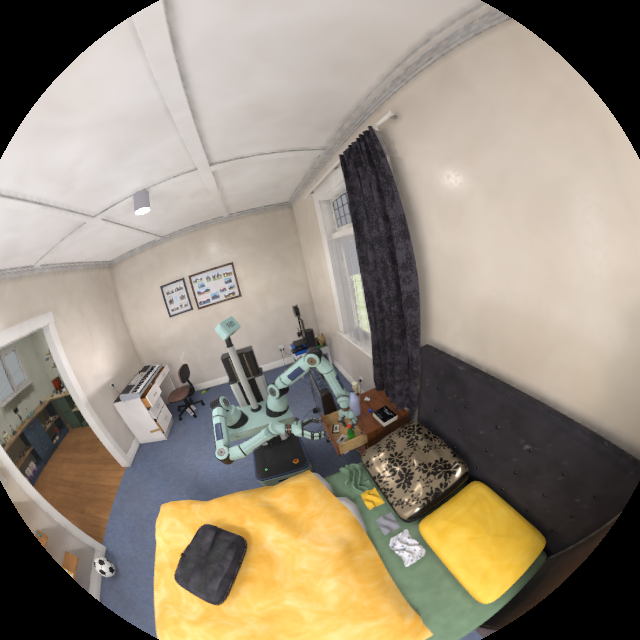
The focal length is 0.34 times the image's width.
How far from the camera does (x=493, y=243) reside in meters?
0.61

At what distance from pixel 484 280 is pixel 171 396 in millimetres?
3702

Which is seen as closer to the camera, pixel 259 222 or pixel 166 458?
pixel 166 458

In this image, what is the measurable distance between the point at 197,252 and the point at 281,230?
1400 mm

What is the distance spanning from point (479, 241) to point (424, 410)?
1059 millimetres

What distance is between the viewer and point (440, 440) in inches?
39.38

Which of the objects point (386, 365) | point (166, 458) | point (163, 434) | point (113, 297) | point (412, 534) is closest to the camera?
point (412, 534)

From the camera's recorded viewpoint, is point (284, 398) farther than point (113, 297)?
No

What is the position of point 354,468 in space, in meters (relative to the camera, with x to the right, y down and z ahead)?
(0.224, 0.965, 1.160)

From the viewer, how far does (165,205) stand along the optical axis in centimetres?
159.6

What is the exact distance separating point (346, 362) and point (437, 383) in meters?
1.87

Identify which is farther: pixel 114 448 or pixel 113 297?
pixel 113 297

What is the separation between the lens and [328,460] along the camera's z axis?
175.4 cm

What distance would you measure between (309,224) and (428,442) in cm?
270.5

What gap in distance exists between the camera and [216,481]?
5.181 feet

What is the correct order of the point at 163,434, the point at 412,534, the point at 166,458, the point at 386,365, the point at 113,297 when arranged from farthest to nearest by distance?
the point at 113,297 → the point at 163,434 → the point at 166,458 → the point at 386,365 → the point at 412,534

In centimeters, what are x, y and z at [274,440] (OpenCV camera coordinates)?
(-42.2, 111.7, 175.6)

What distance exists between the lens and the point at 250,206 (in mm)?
2802

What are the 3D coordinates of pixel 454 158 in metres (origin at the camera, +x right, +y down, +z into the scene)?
(0.568, -0.682, 0.603)

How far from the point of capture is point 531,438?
0.46 meters

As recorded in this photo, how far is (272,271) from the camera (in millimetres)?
3362

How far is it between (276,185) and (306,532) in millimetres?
3088

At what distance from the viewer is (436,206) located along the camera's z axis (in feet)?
2.70
